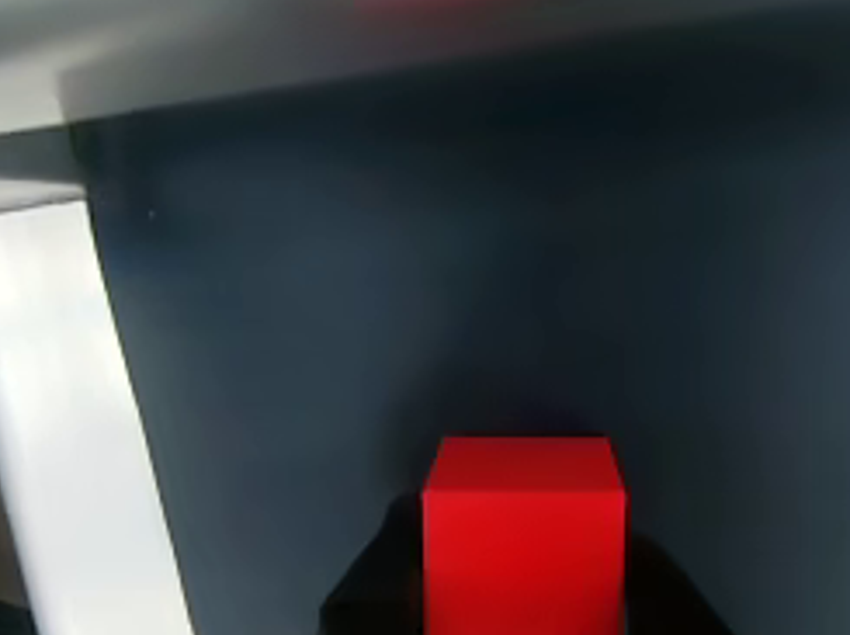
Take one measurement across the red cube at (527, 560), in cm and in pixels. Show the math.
Actual size ≈ 3.1 cm
Endpoints: (425, 560), (622, 560)
Apparent size = 622 − 425 = 197 px
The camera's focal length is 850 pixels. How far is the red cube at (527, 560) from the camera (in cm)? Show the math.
Distance = focal length × actual size ÷ apparent size = 850 × 3.1 ÷ 197 = 13.4 cm
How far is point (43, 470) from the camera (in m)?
0.165
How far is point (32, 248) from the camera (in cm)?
16.5
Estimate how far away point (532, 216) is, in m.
0.167
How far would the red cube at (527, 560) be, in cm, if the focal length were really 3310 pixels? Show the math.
Distance = focal length × actual size ÷ apparent size = 3310 × 3.1 ÷ 197 = 52.1 cm
